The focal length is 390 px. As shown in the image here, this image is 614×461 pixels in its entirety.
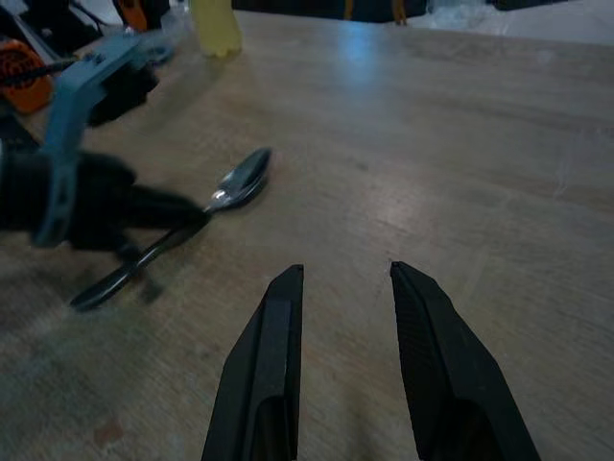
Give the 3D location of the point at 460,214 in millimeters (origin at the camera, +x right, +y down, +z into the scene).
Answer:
(94, -7, 240)

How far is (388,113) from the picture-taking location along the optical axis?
331 mm

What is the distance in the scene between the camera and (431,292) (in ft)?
0.289

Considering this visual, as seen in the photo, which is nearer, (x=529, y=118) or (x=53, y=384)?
(x=53, y=384)

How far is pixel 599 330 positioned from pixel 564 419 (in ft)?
0.160

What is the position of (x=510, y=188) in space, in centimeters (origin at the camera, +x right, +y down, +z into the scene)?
(12.9, -2.3, 24.9)

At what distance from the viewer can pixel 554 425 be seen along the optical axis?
157 mm

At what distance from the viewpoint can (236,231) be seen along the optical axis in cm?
26.5

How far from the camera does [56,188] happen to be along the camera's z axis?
0.676 ft

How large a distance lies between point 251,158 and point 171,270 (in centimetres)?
11.0

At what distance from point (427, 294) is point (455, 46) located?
386 millimetres

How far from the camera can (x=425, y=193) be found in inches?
10.15

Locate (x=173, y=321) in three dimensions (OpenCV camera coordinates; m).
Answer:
(-0.077, 0.055, 0.225)

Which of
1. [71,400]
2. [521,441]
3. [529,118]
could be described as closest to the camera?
[521,441]

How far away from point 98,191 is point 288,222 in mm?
115

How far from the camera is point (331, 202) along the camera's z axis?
268 millimetres

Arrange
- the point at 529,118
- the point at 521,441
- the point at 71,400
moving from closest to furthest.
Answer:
the point at 521,441 < the point at 71,400 < the point at 529,118

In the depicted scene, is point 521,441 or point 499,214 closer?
point 521,441

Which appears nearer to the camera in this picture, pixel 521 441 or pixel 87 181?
pixel 521 441

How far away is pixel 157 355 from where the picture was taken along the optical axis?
21.3 centimetres

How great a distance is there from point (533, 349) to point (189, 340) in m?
0.173

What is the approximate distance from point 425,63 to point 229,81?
8.03 inches

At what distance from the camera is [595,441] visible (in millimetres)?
153
